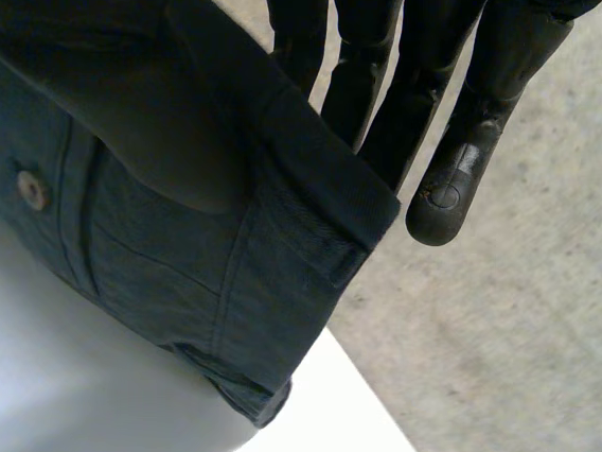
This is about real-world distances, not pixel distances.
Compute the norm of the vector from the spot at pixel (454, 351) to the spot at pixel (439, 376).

4.7 cm

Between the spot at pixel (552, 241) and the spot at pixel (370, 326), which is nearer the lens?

the spot at pixel (552, 241)

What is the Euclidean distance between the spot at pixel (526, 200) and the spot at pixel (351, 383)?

38.8 cm

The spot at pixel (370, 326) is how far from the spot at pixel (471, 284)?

17.6 cm

